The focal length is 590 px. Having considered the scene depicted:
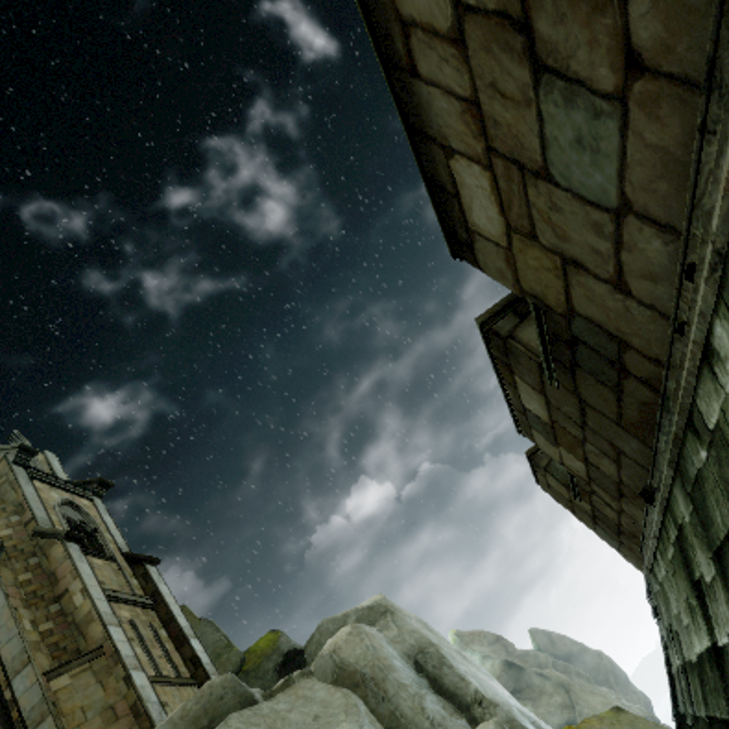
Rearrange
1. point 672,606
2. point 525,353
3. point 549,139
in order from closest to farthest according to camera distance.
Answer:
point 549,139 < point 525,353 < point 672,606

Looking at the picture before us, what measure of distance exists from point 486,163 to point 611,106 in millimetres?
1036

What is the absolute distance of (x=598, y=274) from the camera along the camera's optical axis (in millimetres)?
2882

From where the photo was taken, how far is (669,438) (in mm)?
3405

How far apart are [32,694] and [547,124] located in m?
21.0

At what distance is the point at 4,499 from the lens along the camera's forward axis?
78.5 feet

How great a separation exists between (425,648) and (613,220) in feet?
74.0

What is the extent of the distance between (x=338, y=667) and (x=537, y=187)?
19378 mm

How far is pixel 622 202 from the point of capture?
230cm

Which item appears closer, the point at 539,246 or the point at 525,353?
the point at 539,246

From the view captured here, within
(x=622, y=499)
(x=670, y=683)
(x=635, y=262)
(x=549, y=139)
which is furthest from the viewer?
(x=670, y=683)

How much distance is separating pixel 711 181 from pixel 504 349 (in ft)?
11.6

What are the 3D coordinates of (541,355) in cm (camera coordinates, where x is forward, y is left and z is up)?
(451, -143, 9)

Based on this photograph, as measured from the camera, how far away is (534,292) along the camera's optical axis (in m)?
3.71

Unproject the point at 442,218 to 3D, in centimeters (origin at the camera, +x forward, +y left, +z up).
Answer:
(400, -57, 103)

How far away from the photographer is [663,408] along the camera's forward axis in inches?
134

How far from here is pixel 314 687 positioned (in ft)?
57.7

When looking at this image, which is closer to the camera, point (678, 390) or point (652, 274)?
point (652, 274)

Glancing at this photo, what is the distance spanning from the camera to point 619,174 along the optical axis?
7.14ft

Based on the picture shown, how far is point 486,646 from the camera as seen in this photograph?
69.6 metres

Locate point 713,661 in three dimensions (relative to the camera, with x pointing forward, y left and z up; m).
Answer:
(3.84, -2.37, -1.98)

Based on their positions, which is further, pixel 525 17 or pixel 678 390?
pixel 678 390

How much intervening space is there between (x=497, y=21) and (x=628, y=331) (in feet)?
5.90
